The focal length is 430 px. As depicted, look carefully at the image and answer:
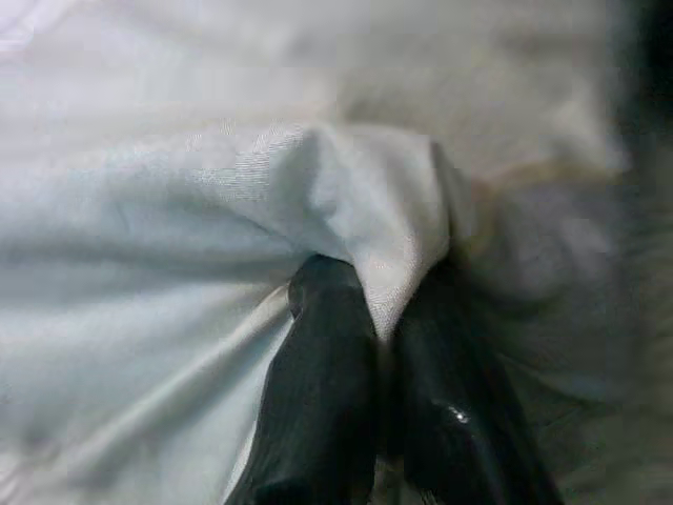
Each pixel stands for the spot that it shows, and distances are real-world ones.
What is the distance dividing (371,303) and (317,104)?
5.7 centimetres

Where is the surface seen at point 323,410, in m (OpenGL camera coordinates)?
(-0.002, -0.022, -0.056)

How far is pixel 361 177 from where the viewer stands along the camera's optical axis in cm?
7.2

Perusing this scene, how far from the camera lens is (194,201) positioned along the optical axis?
7.9 centimetres

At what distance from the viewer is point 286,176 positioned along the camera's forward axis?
0.243 ft

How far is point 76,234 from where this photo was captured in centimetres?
8.8

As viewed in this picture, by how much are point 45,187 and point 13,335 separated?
0.038 metres

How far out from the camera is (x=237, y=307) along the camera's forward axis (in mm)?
95

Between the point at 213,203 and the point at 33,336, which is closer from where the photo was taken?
the point at 213,203

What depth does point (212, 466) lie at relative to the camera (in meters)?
0.095

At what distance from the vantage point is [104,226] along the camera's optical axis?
8.6 centimetres

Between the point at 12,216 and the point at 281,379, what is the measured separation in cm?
7.0

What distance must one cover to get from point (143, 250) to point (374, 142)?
0.171 ft

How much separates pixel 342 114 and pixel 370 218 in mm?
42

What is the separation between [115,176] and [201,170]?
0.064ft

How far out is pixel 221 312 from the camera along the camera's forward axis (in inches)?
3.75

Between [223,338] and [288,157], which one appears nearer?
[288,157]

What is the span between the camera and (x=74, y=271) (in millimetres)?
94

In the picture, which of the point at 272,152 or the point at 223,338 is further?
the point at 223,338

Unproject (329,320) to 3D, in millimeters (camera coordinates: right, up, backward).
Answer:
(-1, -11, -64)

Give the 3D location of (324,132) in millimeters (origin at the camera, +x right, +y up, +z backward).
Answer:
(-3, 21, -77)
